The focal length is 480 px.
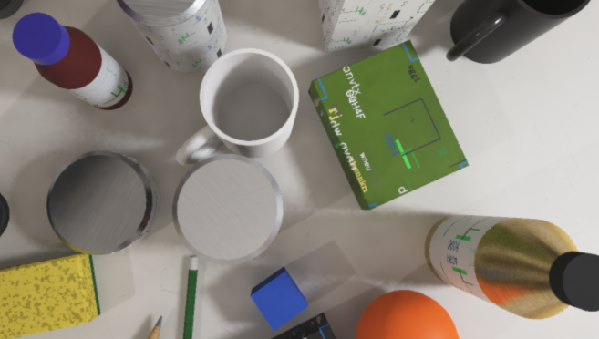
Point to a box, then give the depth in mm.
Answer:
(387,126), 401 mm

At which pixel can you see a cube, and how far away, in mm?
(278,298), 393 mm

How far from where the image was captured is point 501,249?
0.305 meters

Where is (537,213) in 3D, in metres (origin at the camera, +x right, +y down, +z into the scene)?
(0.216, 0.040, 0.445)

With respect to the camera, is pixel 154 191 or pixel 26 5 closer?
pixel 154 191

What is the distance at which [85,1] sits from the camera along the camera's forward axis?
1.428 ft

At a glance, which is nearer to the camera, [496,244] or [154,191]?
[496,244]

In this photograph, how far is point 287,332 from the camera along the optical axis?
418 mm

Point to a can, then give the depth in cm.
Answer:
(227, 209), 32.0 cm

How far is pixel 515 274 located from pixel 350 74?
0.199 m

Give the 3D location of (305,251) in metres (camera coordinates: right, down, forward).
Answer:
(0.005, 0.072, 0.431)

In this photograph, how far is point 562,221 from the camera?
445 mm

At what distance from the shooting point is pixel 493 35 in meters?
0.393

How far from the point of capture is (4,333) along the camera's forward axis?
15.15 inches

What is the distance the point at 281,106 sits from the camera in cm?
43.4

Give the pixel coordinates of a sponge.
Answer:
(36,297)

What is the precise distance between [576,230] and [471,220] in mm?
140

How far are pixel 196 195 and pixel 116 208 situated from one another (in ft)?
0.351

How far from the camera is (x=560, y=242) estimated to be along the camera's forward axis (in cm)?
28.9

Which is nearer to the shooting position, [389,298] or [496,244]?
[496,244]

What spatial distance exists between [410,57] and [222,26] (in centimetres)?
16.0
